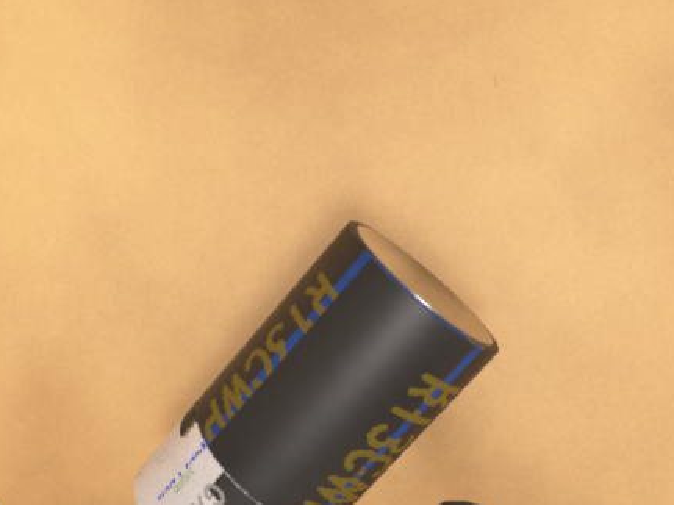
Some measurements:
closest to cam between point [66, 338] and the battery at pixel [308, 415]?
the battery at pixel [308, 415]
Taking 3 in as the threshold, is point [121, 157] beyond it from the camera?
yes
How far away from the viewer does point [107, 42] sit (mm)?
162 mm
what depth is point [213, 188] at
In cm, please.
16.4 cm
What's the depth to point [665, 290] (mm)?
160 mm
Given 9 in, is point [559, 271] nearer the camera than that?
yes
